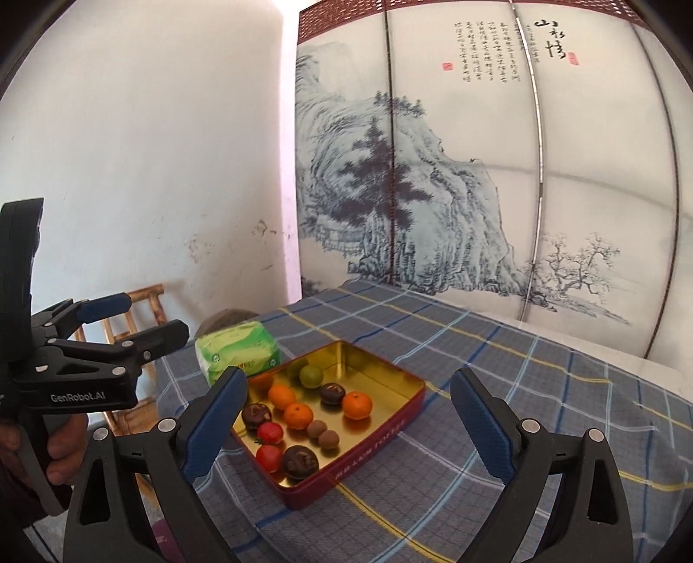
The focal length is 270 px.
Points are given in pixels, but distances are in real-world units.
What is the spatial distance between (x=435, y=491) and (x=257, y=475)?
0.200m

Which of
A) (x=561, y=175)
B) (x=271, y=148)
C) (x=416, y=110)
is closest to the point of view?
(x=561, y=175)

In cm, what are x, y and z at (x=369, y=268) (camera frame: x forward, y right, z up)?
(103.0, 8.7, 9.7)

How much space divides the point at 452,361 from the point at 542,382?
186 mm

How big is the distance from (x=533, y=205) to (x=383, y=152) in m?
0.534

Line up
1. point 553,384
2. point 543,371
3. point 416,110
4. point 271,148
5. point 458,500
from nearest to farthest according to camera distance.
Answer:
point 458,500 < point 553,384 < point 543,371 < point 416,110 < point 271,148

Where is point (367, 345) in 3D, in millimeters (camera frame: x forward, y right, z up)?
(519, 41, -101)

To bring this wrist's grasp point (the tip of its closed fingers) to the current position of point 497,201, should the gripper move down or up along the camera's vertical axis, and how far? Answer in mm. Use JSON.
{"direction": "up", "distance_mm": 315}

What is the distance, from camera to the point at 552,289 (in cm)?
63.0

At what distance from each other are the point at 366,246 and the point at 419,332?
517 millimetres

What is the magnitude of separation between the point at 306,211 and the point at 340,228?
20.1 centimetres

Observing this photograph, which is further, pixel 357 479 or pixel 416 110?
pixel 416 110

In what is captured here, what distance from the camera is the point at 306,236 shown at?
1184 millimetres

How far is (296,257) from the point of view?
1263 mm

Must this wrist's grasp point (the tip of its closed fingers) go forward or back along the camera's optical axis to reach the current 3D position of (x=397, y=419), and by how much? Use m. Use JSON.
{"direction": "forward", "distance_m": 0.162}

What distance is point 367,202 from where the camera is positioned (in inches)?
37.15

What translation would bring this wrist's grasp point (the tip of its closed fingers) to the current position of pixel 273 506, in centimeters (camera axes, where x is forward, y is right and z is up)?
(7.6, -7.8, -18.5)

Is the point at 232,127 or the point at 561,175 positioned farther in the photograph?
the point at 232,127

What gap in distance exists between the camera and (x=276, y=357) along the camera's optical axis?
0.440 m

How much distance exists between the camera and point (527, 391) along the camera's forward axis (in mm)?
358

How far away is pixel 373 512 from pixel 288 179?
1.240 meters

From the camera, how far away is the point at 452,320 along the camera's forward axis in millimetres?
629

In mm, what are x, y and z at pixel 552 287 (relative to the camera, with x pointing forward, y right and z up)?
(627, 614, 20)

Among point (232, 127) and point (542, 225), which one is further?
point (232, 127)

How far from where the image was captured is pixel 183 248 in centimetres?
90.7

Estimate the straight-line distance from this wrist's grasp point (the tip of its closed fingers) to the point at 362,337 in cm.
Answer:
42.7

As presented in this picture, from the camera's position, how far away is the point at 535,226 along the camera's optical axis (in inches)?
24.57
